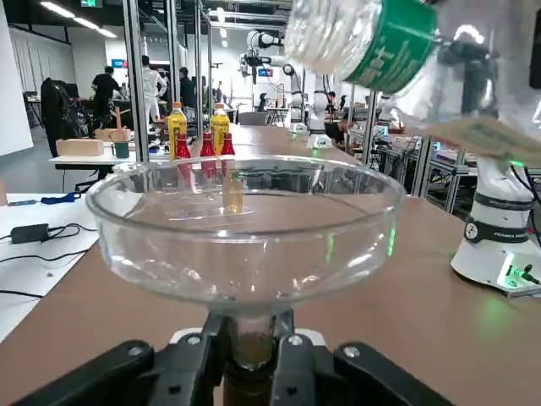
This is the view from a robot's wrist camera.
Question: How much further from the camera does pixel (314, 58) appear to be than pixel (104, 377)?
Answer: It's 0.117 meters farther away.

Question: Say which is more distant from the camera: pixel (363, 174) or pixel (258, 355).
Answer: Pixel (363, 174).

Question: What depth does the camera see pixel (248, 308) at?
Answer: Its depth is about 0.110 meters.

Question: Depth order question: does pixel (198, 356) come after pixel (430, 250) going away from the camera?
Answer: No

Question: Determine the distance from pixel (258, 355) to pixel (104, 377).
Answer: About 0.065 meters.

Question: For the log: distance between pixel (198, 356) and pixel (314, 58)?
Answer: It's about 0.183 meters.

